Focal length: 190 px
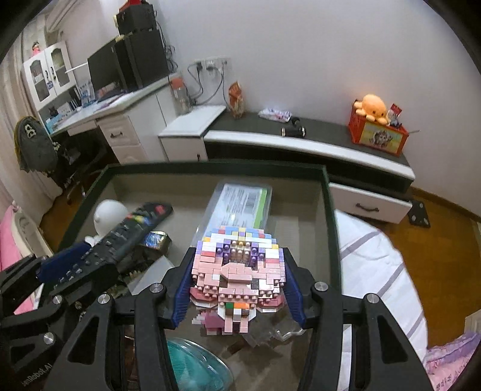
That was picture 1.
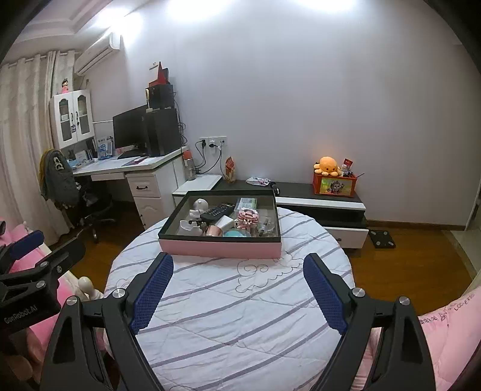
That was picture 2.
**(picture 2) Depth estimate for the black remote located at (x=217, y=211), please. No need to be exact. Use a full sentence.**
The camera is separated from the black remote located at (x=217, y=211) by 0.52 metres.

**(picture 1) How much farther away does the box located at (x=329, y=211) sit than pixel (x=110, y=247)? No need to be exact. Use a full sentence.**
Relative to the camera, the box located at (x=329, y=211) is deeper than pixel (x=110, y=247) by 0.03 metres.

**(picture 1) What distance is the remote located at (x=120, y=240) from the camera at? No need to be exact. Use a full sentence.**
The z-distance from the camera to the remote located at (x=120, y=240) is 0.12 metres.

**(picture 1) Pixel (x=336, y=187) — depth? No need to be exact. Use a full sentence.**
Pixel (x=336, y=187) appears at a camera distance of 0.83 metres.

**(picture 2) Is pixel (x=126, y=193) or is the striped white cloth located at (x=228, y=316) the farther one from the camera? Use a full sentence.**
Of the pair pixel (x=126, y=193) and the striped white cloth located at (x=228, y=316), the one farther out is pixel (x=126, y=193).

